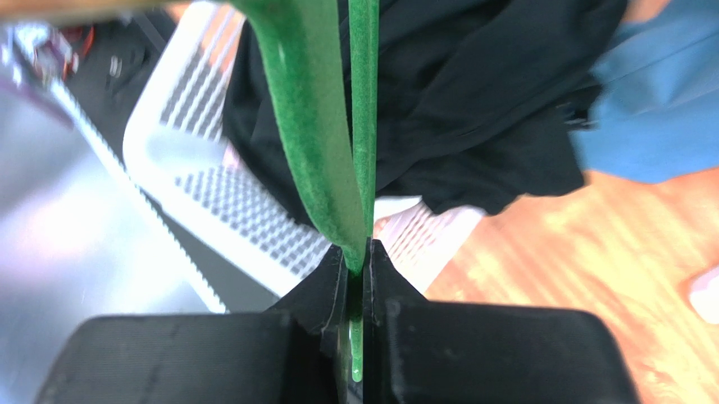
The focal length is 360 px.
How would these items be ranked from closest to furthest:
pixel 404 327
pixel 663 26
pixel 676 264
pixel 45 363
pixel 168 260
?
pixel 404 327 → pixel 663 26 → pixel 676 264 → pixel 168 260 → pixel 45 363

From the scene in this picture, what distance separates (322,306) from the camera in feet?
0.25

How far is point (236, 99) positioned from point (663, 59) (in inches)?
12.71

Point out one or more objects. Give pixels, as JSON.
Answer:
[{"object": "green bar", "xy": [317, 126]}]

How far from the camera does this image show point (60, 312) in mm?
428

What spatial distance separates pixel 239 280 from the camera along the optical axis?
0.39 metres

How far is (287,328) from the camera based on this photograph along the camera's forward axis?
37 millimetres

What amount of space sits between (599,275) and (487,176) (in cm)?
19.3

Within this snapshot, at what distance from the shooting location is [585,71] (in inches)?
8.35

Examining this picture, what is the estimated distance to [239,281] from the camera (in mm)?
388

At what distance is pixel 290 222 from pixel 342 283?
0.26 m

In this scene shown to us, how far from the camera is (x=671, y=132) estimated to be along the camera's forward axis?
1.016ft

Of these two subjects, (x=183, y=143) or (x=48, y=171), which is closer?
(x=183, y=143)

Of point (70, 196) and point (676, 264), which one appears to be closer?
point (676, 264)

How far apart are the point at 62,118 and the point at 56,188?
0.268 feet

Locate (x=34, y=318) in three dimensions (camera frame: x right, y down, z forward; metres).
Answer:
(-0.387, 0.143, 0.434)

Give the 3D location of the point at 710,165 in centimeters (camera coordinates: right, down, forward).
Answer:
(29.7, -3.0, 30.0)

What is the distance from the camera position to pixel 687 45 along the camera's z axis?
245 millimetres
